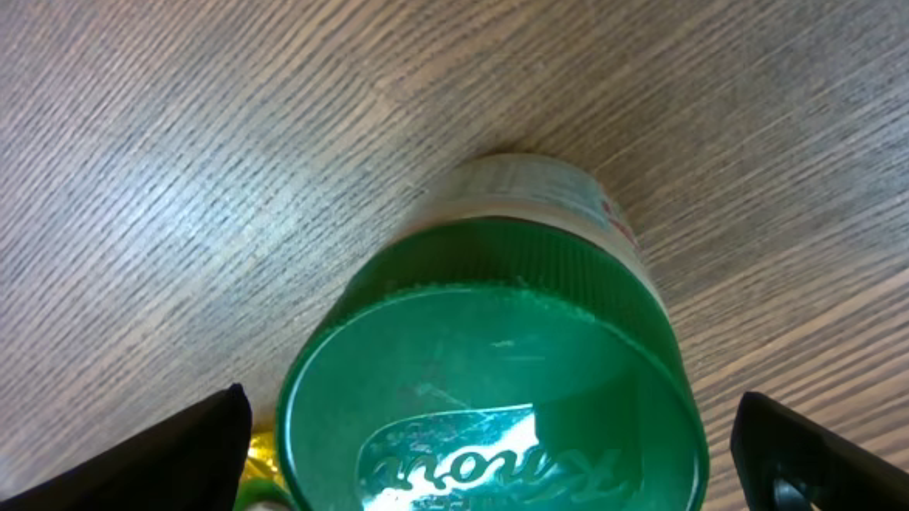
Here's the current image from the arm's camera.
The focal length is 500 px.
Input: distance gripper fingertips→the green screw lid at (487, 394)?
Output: Approximately 2.6 cm.
